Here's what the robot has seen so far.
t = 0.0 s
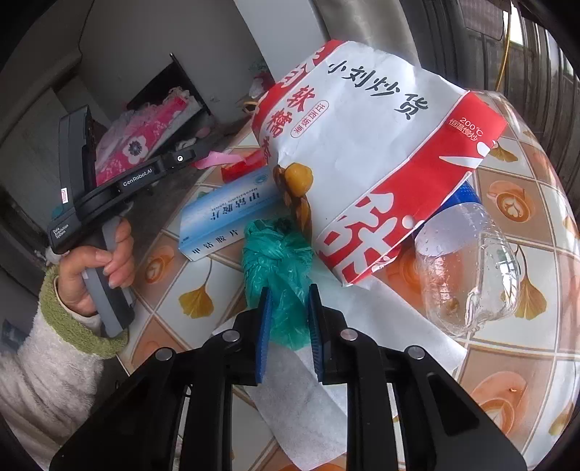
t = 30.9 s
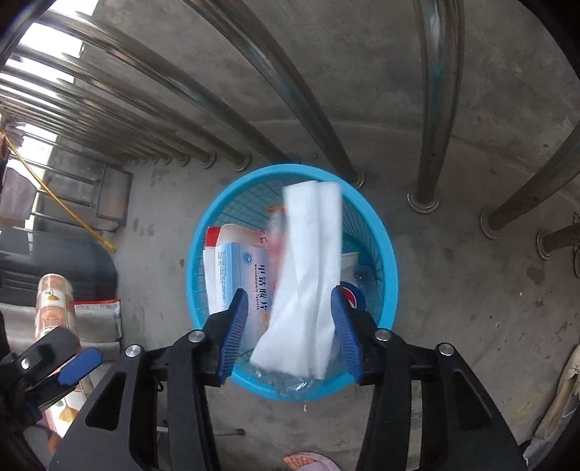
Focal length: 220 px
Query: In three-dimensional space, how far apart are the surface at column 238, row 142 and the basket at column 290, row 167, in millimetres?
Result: 443 mm
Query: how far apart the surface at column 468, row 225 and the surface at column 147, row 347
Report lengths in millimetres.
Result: 1049 mm
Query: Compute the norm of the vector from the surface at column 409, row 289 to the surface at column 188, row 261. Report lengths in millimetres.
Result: 334 mm
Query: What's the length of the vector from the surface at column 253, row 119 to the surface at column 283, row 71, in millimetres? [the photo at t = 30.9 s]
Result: 425 mm
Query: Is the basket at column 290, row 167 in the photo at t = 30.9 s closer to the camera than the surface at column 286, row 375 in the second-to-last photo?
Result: no
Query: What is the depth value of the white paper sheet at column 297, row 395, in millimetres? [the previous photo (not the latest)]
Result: 134 mm
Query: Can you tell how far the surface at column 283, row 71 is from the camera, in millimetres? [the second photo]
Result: 159 mm
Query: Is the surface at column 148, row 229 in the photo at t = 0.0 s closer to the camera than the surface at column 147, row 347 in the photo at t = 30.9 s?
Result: no
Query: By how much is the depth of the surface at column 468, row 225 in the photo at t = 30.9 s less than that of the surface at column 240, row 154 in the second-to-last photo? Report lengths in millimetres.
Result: 96 mm
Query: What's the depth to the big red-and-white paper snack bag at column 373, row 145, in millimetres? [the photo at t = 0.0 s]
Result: 109 mm
